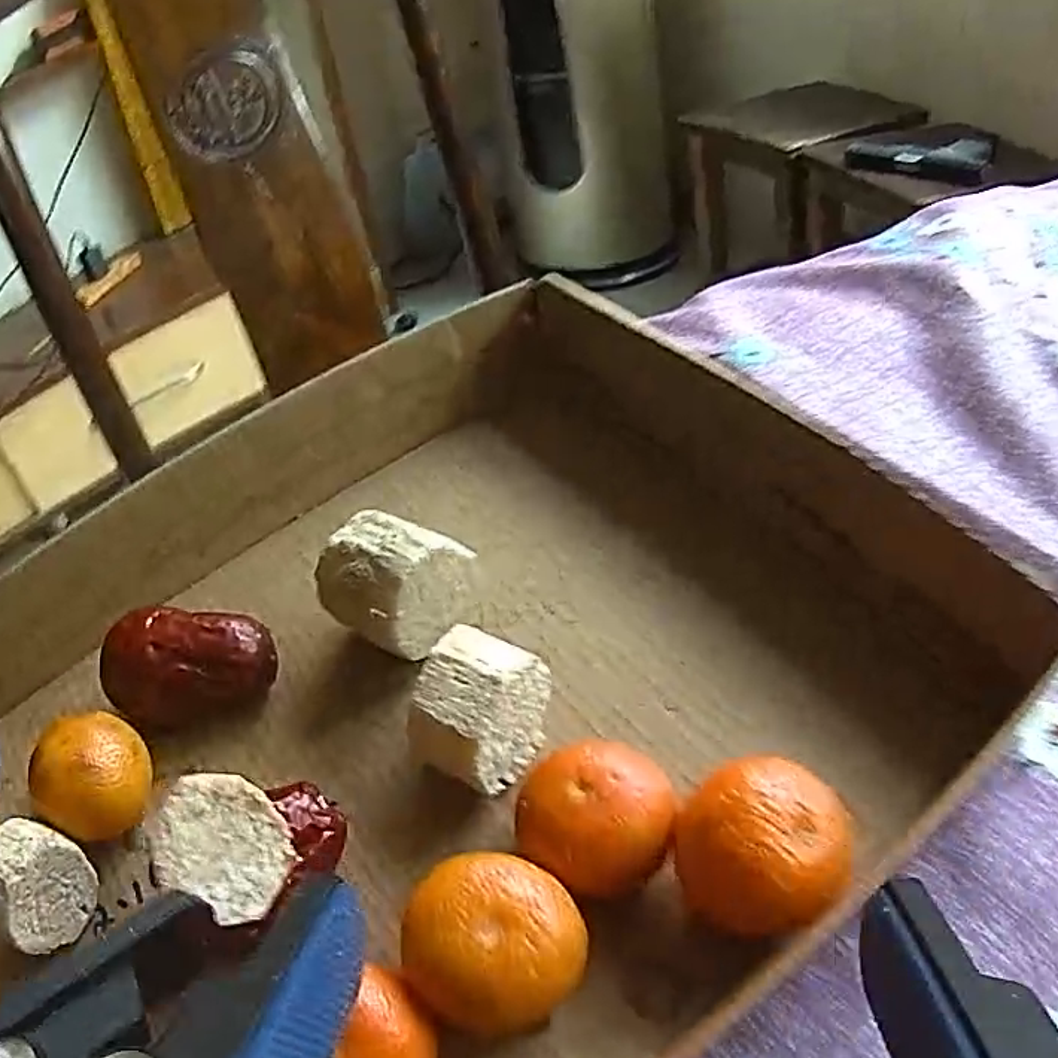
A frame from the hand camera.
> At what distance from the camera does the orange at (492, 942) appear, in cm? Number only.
16.1
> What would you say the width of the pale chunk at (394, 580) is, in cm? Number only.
3.9
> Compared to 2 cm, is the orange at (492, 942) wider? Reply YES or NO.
YES
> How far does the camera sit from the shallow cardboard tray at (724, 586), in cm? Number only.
24.3
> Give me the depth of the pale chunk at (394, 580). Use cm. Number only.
20.8
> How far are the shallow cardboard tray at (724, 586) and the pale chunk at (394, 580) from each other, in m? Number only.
0.088
